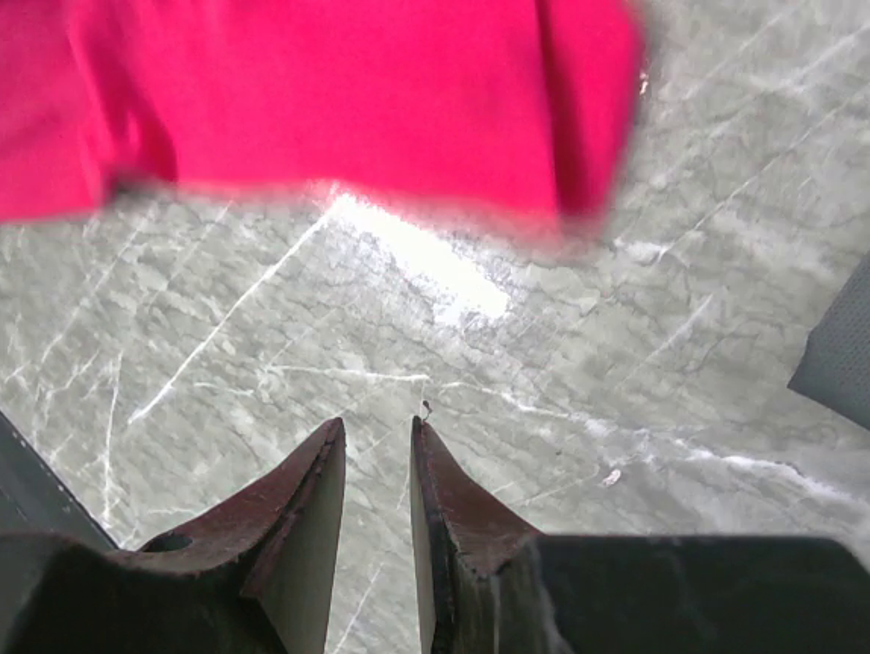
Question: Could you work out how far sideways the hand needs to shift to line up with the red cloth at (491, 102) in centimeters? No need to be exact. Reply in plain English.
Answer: Compared with the fingertips, the red cloth at (491, 102) sits off to the side by 4 centimetres right.

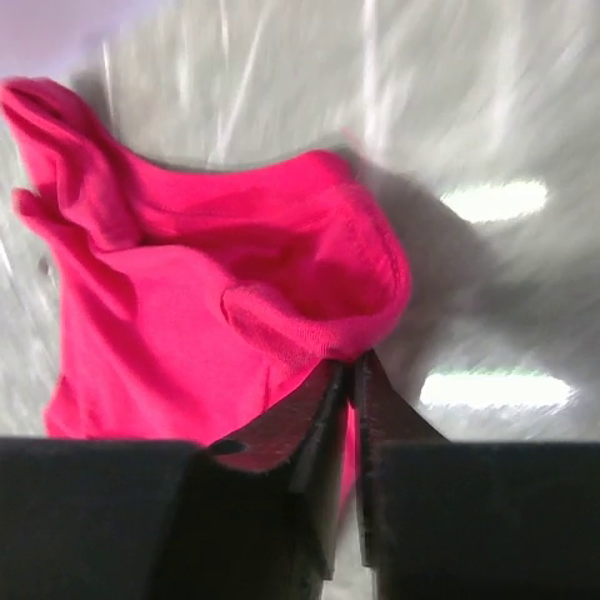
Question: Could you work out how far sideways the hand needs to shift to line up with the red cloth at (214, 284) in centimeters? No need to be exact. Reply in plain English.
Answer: Compared with the fingertips, the red cloth at (214, 284) sits off to the side by 6 centimetres left.

